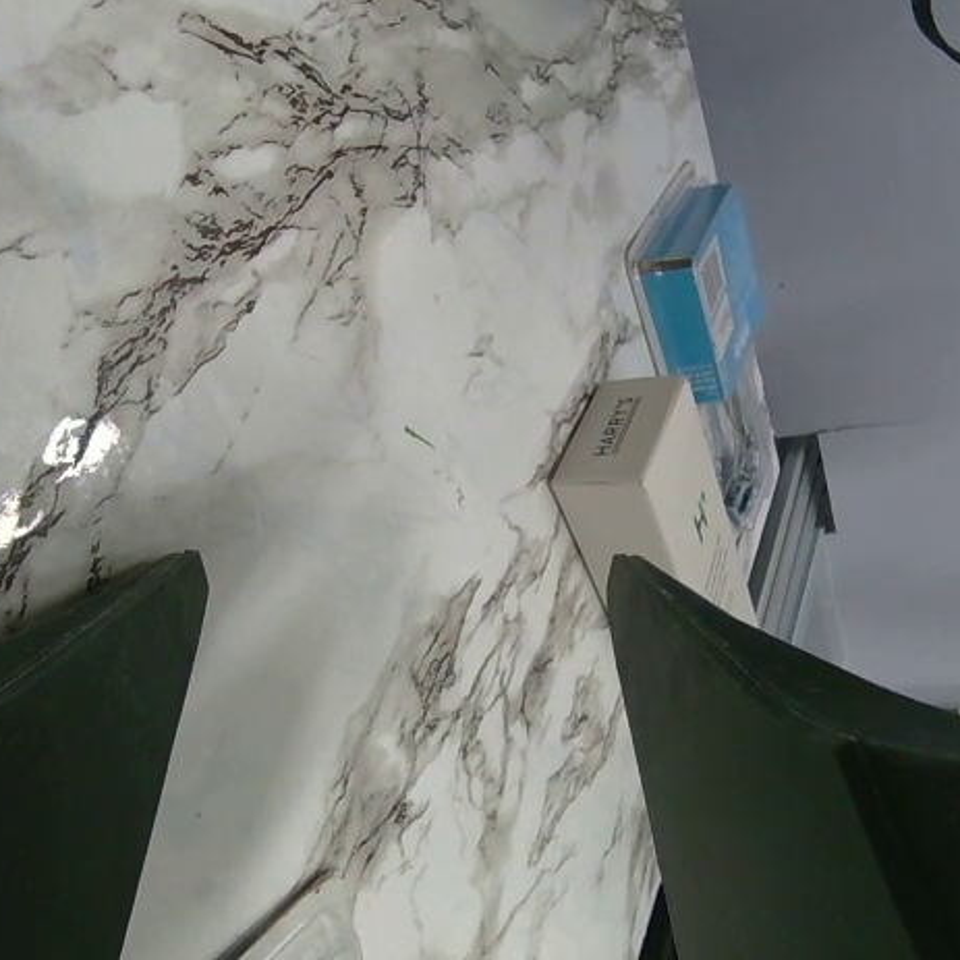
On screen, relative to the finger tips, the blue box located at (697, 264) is higher.
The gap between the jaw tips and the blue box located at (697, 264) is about 24 centimetres.
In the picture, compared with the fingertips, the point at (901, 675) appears lower.
